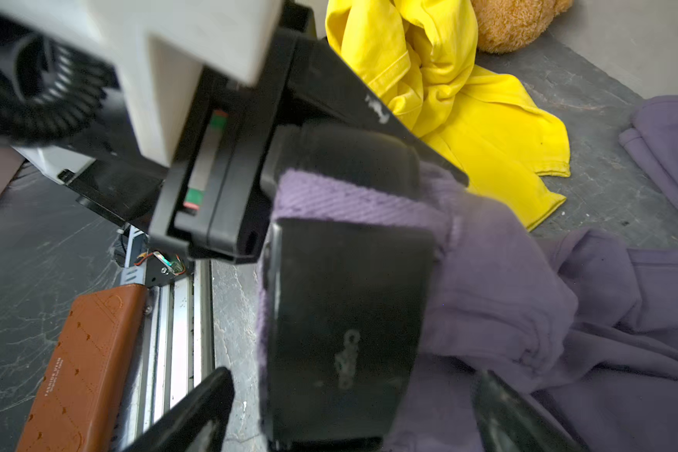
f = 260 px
Input: How far from the camera would you say the brown wallet @ <81, 369> is (centimetres)?
Output: About 30.7 centimeters.
Input: Does the brown wallet @ <81, 369> sit on the left-hand side of the gripper in this picture? True or false?
Output: True.
